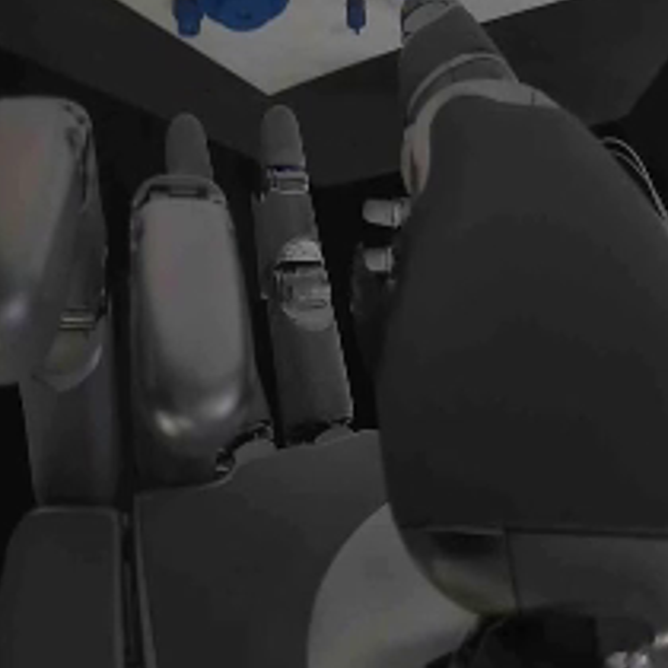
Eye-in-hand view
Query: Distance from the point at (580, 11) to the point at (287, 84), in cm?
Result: 28.2 cm
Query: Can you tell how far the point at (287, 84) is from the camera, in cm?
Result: 37.7 cm
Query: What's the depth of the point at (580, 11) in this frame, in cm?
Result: 28.7 cm
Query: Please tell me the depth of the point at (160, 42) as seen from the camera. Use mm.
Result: 286 mm
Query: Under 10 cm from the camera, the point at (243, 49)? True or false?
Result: false
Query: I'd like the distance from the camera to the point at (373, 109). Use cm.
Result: 45.5 cm
